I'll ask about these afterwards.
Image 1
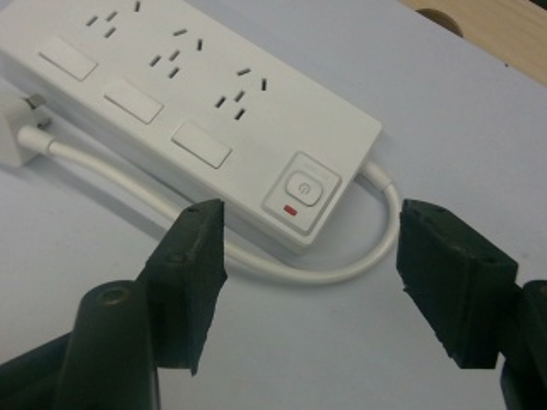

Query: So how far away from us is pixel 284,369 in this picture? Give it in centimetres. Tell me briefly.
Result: Pixel 284,369 is at a depth of 19.2cm.
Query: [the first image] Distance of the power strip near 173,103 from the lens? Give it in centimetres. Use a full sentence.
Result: The photo places the power strip near 173,103 at a depth of 19.9cm.
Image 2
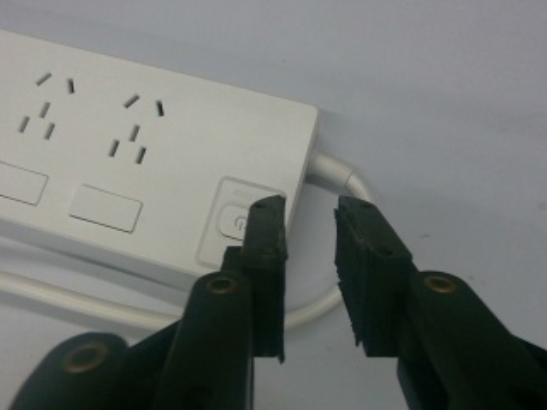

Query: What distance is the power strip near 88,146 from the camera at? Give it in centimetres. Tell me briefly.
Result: The scene depth at the power strip near 88,146 is 16.3cm.
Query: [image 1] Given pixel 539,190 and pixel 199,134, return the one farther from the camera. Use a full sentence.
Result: Of the pair pixel 539,190 and pixel 199,134, the one farther out is pixel 539,190.
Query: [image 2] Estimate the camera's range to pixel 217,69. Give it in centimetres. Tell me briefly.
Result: In camera coordinates, pixel 217,69 has a depth of 19.6cm.
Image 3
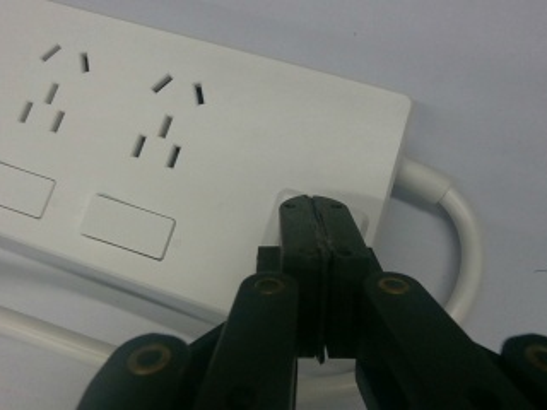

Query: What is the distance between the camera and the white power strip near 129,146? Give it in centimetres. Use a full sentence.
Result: The camera sees the white power strip near 129,146 at a depth of 12.4cm.
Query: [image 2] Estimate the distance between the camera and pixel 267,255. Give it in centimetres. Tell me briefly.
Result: The camera sees pixel 267,255 at a depth of 8.4cm.
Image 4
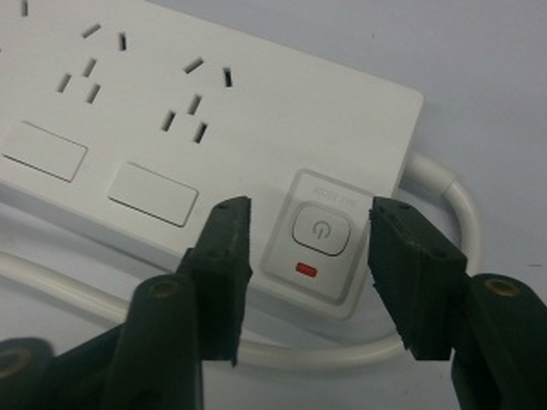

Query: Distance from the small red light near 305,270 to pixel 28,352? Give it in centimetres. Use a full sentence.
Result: The actual distance between pixel 28,352 and the small red light near 305,270 is close to 7.8cm.
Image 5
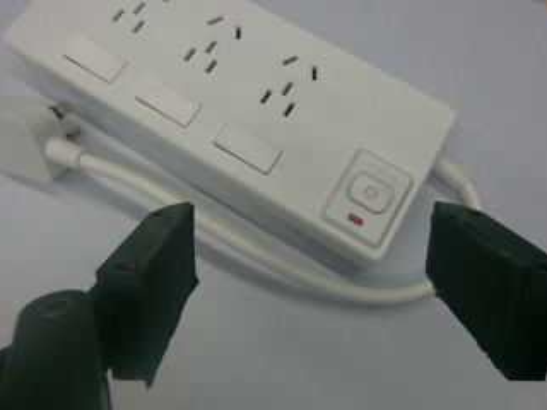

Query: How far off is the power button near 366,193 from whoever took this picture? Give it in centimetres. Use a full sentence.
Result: Measured from the camera, the power button near 366,193 is 16.1cm away.
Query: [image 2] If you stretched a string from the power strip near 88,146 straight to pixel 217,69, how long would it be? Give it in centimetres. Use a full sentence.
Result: The power strip near 88,146 and pixel 217,69 sit about 7.7cm from each other.
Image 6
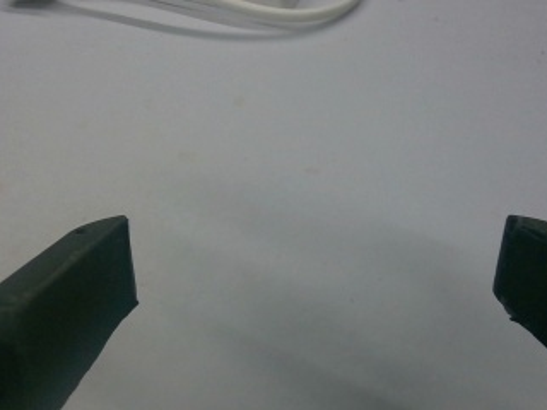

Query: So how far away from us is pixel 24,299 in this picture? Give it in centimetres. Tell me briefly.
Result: The distance from the camera to pixel 24,299 is 5.9cm.
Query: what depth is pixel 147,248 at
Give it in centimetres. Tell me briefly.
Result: The distance from the camera to pixel 147,248 is 15.2cm.
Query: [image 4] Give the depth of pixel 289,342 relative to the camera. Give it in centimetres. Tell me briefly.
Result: The camera is separated from pixel 289,342 by 13.8cm.
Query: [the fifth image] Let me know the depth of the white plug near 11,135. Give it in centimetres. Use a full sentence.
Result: In camera coordinates, the white plug near 11,135 has a depth of 16.4cm.
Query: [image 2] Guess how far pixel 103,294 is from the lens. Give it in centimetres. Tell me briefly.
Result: The scene depth at pixel 103,294 is 17.3cm.
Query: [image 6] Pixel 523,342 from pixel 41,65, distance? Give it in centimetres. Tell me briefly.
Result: A string stretched from pixel 523,342 to pixel 41,65 would measure 27.4cm.
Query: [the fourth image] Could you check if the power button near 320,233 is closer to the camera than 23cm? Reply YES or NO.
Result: YES
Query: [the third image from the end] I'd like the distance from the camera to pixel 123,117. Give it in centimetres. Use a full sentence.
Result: From where the picture was taken, pixel 123,117 is about 13.4cm away.
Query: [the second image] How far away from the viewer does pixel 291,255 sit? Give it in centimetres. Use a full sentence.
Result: Relative to the camera, pixel 291,255 sits at a depth of 17.3cm.
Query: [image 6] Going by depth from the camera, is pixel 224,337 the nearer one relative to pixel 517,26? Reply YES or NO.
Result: YES
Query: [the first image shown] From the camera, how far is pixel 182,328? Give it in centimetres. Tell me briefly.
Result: Measured from the camera, pixel 182,328 is 7.2cm away.
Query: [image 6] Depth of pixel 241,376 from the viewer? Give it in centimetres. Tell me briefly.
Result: The camera is separated from pixel 241,376 by 12.5cm.
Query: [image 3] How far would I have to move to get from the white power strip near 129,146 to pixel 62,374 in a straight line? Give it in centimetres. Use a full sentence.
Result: A string stretched from the white power strip near 129,146 to pixel 62,374 would measure 8.9cm.
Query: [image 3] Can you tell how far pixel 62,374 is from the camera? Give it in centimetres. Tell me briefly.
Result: The depth of pixel 62,374 is 13.8cm.
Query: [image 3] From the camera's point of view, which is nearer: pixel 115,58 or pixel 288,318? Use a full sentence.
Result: Of pixel 288,318 and pixel 115,58, the one nearer the lens is pixel 288,318.
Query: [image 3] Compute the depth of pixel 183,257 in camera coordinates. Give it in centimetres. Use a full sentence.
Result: From where the picture was taken, pixel 183,257 is about 11.6cm away.
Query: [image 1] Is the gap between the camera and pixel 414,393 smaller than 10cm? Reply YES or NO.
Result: NO
